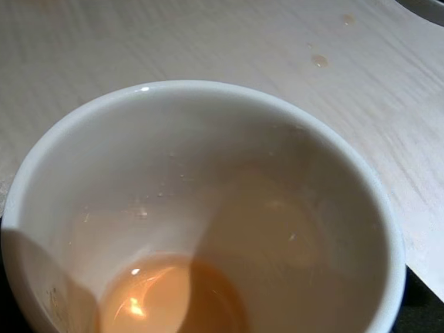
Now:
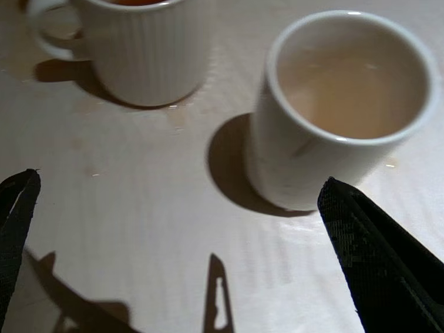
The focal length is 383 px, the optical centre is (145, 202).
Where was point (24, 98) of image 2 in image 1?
out of view
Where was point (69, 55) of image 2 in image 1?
out of view
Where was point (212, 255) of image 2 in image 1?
out of view
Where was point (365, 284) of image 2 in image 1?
on the gripper
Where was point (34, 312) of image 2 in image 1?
out of view
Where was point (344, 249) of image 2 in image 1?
on the gripper
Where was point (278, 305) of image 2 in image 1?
out of view
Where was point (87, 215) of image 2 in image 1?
out of view
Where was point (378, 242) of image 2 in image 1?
on the gripper
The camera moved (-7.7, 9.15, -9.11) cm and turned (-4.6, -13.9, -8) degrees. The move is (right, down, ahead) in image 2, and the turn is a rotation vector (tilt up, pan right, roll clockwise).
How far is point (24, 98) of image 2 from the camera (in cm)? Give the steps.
Match in image 1: out of view, so can't triangulate
Depth by eye ≈ 32.0 cm
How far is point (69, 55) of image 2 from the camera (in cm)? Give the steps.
Match in image 1: out of view, so can't triangulate
Depth by eye ≈ 28.9 cm
